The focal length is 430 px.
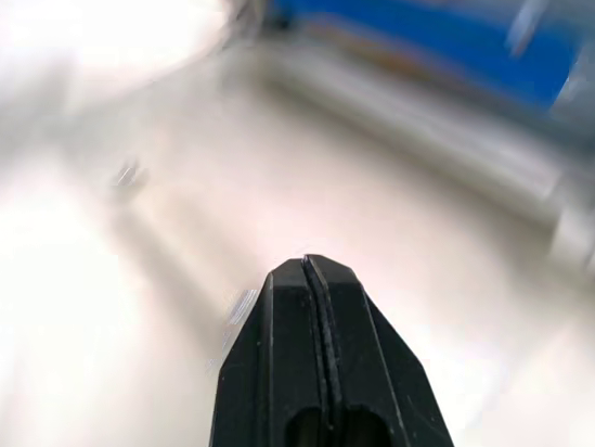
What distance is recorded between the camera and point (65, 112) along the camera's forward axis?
0.992ft

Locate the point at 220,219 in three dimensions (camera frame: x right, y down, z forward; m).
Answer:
(-0.038, -0.002, 0.207)

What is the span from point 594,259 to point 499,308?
0.136 feet

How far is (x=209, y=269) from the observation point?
188 millimetres

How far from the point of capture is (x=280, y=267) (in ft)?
0.28

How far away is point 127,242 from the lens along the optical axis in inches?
8.12

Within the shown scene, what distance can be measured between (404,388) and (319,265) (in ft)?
0.10

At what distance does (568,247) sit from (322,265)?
0.13m

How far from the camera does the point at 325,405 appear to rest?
5.7 cm

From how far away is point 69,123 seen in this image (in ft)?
0.96

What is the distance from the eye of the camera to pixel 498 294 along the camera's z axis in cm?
16.2

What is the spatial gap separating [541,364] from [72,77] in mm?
362

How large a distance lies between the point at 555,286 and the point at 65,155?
0.27 metres

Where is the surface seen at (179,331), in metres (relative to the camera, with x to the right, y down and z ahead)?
(-0.048, 0.043, 0.169)

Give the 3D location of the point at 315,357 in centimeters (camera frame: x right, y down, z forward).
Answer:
(0.3, 2.0, 6.2)

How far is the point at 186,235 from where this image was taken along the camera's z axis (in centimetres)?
20.3

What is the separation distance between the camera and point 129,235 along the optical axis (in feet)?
0.69
